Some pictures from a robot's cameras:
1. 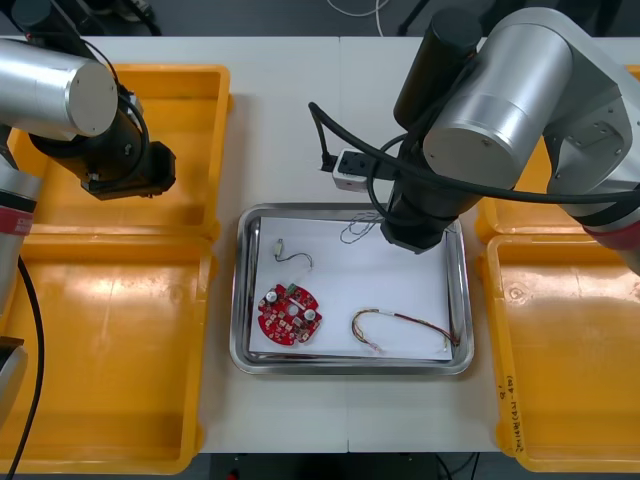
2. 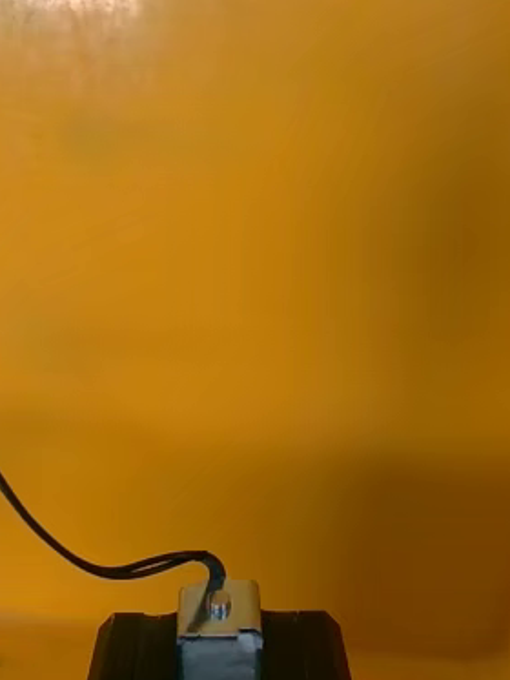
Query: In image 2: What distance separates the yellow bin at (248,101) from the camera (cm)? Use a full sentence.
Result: The yellow bin at (248,101) has a depth from the camera of 13.5 centimetres.
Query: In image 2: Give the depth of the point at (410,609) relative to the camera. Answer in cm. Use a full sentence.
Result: The point at (410,609) is at a depth of 18.1 centimetres.
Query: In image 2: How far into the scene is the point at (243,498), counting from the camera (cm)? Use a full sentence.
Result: The depth of the point at (243,498) is 16.6 centimetres.
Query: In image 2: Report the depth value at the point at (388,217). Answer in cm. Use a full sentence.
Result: The distance from the camera to the point at (388,217) is 14.5 centimetres.
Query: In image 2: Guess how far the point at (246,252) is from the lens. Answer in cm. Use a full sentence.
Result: In camera coordinates, the point at (246,252) has a depth of 14.6 centimetres.
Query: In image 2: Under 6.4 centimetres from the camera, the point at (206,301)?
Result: no
